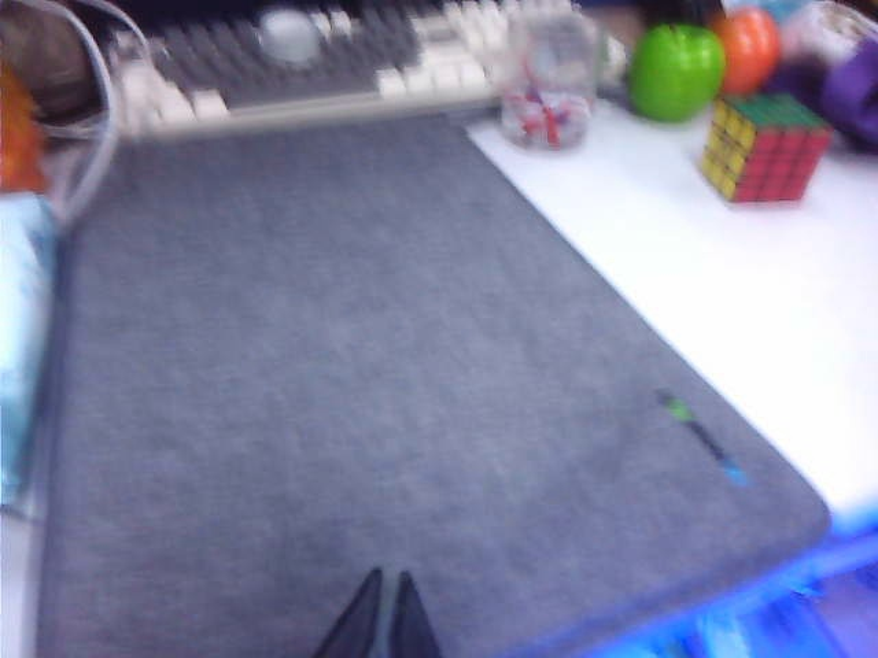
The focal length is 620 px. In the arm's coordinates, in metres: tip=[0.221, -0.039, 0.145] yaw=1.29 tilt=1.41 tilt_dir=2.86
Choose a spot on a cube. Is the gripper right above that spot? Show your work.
Cube: pixel (766, 140)
Going straight down, the gripper lands: below the picture
Error right in the picture: about 0.221 m
Error up in the picture: about 0.368 m
Picture right, in the arm's axes = (cos(yaw), sin(yaw)) = (cos(1.29), sin(1.29)) = (0.277, 0.961)
Picture up, in the arm's axes = (-sin(yaw), cos(yaw)) = (-0.961, 0.277)
Move = error right * picture right + error up * picture up = 0.221 * (0.277, 0.961) + 0.368 * (-0.961, 0.277) = (-0.292, 0.314) m
New position = tip + move = (0.221, -0.039) + (-0.292, 0.314) = (-0.071, 0.275) m
Distance to move = sqrt((-0.292)^2 + 0.314^2) = 0.429 m
Lined up (within 0.02 m)? 0.429 >= 0.02, so no
